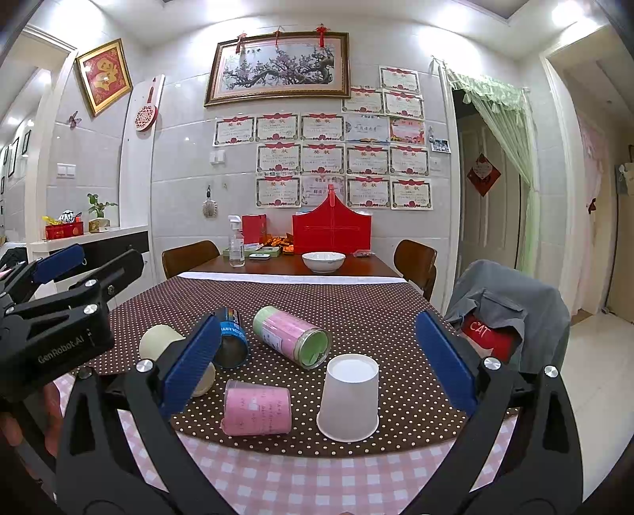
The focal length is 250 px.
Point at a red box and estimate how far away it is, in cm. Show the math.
Position in the image: (332, 232)
Edges: (291, 219), (371, 220)
Size in pixels = sqrt((371 - 291)^2 + (220 - 219)^2) = 80 px
True size: about 42.2 cm
Distance from the camera = focal length * true size / size in pixels = 250 * 42.2 / 80 = 131.9 cm
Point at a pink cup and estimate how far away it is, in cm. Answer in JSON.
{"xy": [258, 406], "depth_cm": 20.3}
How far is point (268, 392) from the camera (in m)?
0.224
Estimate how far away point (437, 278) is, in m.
1.520
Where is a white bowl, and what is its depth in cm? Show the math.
Position in the image: (323, 262)
Edges: (303, 262), (343, 262)
Size in pixels = 343 - 303 = 40 px
True size: about 15.1 cm
Distance from the camera = focal length * true size / size in pixels = 250 * 15.1 / 40 = 94.4 cm
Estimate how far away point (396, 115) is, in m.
1.372
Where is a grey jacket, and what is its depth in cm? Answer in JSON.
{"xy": [511, 313], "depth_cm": 48.7}
